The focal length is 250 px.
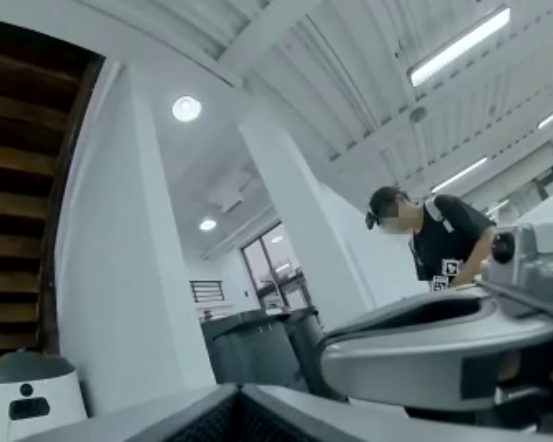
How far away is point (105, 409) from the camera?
28.82 inches

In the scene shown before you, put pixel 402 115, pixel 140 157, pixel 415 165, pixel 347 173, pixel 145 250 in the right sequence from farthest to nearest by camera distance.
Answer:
1. pixel 415 165
2. pixel 347 173
3. pixel 402 115
4. pixel 140 157
5. pixel 145 250

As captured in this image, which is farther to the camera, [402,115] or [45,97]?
[402,115]

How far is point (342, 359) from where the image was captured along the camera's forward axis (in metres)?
0.091

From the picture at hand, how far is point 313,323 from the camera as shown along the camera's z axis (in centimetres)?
155.2

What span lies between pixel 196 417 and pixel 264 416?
1.04 inches

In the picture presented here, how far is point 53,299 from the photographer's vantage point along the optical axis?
1498 millimetres

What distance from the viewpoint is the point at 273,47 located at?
164.7 cm

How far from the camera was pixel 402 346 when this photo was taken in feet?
0.272

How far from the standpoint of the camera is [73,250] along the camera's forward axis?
1.216 m

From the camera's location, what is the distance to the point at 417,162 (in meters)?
3.909

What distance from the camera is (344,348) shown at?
9.4 centimetres

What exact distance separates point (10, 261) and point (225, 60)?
6.148 feet

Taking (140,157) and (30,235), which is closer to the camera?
(140,157)

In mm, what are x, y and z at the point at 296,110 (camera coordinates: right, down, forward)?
(194, -987, 2242)

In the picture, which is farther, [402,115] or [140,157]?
[402,115]

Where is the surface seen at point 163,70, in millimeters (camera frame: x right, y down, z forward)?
(-580, -855, 1229)

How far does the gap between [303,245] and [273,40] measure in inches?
49.29

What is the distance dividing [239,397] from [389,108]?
3070 mm

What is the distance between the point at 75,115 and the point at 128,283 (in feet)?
3.538

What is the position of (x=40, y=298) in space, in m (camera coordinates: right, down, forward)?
(-1.563, 0.466, 1.171)

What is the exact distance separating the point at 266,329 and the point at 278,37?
64.72 inches

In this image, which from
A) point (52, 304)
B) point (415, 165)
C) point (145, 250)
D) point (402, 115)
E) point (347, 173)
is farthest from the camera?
point (415, 165)
